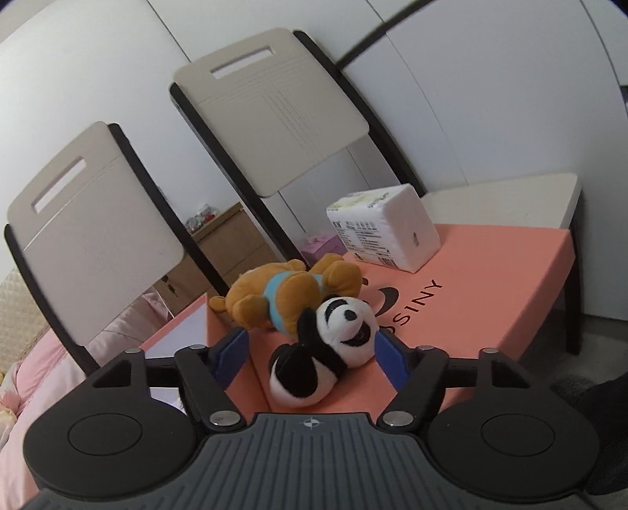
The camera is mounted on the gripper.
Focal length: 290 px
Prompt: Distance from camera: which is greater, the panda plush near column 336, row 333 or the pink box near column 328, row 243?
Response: pink box

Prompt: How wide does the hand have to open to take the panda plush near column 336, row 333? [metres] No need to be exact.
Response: 0.06

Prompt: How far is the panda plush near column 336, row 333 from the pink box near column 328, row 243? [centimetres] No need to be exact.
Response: 103

